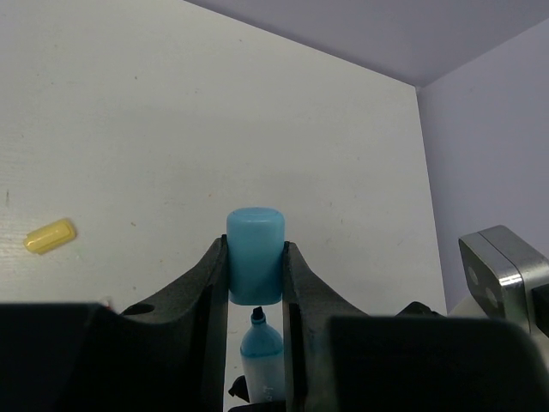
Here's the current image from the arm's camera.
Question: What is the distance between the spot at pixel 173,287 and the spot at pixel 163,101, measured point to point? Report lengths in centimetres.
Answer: 41.7 cm

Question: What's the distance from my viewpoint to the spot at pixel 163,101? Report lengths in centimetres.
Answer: 45.4 cm

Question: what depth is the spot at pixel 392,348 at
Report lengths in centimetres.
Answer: 3.1 cm

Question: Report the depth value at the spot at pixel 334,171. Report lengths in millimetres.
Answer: 592 mm

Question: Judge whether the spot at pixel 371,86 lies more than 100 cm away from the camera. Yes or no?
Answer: no

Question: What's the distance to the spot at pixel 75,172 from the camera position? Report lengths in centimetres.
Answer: 38.4 cm

